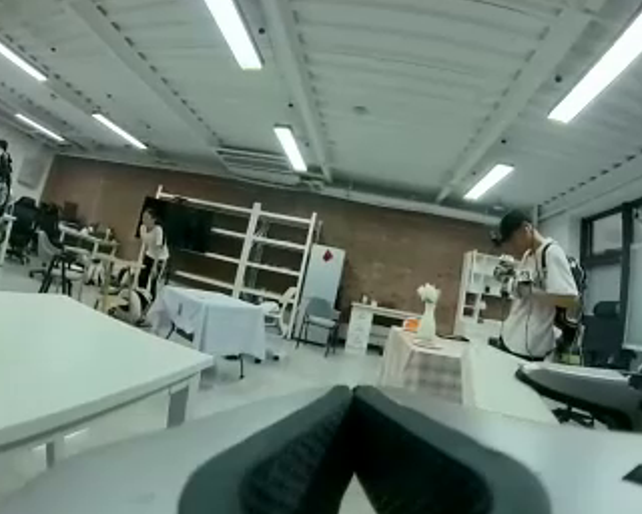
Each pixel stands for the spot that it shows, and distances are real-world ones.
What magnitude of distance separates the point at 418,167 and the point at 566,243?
8.516ft

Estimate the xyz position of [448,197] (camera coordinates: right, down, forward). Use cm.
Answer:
(203.5, -93.7, 451.0)

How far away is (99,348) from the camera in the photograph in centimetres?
56.6

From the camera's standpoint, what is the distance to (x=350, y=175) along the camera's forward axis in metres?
4.837

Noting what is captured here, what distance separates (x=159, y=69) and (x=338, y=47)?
7.116 feet

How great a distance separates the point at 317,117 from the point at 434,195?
2.397 meters

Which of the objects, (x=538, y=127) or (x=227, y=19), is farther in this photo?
(x=538, y=127)

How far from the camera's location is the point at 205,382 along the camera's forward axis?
2280mm

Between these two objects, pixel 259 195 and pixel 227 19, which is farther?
pixel 259 195

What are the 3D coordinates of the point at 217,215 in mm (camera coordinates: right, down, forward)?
(-1725, -666, 4926)

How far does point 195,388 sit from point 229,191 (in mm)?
4672

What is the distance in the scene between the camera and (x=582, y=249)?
11.948ft

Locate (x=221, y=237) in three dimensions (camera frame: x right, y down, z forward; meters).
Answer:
(-1.617, -0.296, 4.851)

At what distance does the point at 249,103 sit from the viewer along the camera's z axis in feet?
11.086

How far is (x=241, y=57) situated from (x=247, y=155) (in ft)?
8.901

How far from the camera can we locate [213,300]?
7.591 ft

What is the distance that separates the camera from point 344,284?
4.738 m

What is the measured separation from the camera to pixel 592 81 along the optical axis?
1306 millimetres

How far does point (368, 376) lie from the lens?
132.26 inches

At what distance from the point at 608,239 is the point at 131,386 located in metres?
5.155

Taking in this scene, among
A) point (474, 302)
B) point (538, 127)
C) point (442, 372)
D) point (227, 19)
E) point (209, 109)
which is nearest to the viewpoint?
point (442, 372)

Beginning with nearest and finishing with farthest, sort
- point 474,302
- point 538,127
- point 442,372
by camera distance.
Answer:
1. point 442,372
2. point 538,127
3. point 474,302

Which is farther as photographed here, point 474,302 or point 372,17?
point 474,302
